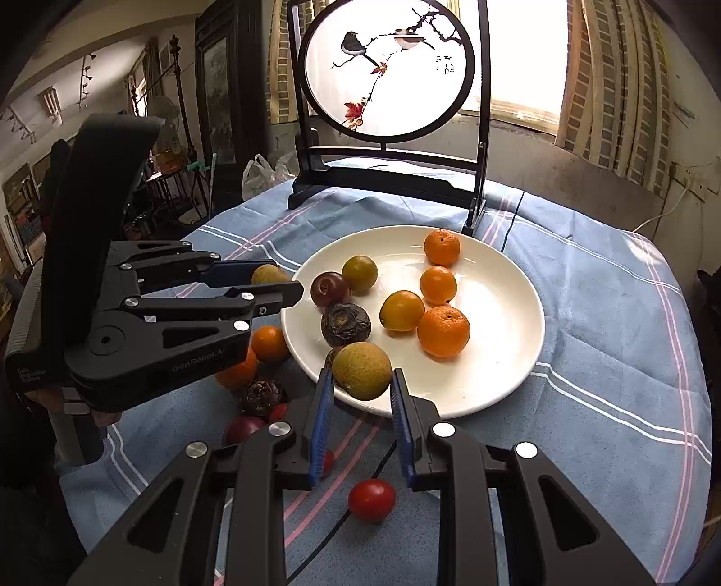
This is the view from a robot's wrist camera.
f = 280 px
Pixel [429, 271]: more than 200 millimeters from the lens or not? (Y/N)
Y

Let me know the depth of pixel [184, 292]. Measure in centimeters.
Somewhere near 33.6 centimeters.

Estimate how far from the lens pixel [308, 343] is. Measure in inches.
The depth is 9.6 inches.

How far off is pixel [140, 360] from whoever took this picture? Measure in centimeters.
Somewhere near 7.2 centimeters.

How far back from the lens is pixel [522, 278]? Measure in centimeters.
Its depth is about 26.2 centimeters.

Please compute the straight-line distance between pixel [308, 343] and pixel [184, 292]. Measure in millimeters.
roughly 231 millimeters

